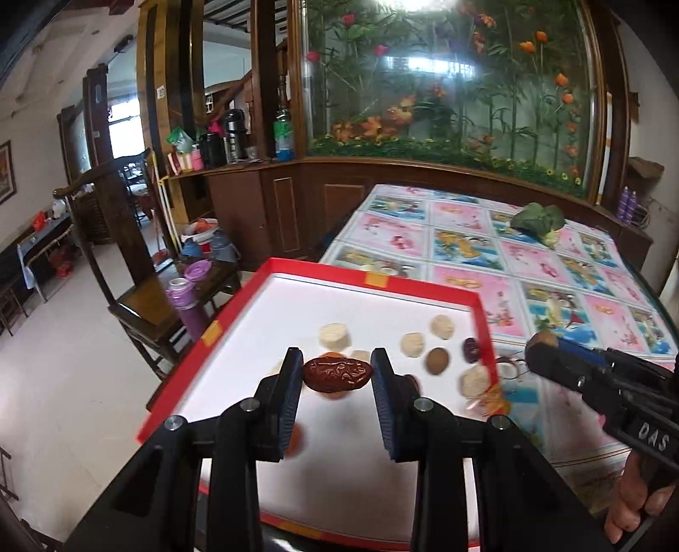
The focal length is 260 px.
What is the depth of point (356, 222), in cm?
46.8
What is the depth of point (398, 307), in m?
0.282
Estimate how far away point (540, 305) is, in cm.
28.1
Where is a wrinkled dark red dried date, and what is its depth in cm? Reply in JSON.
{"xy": [338, 374], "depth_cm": 10.3}
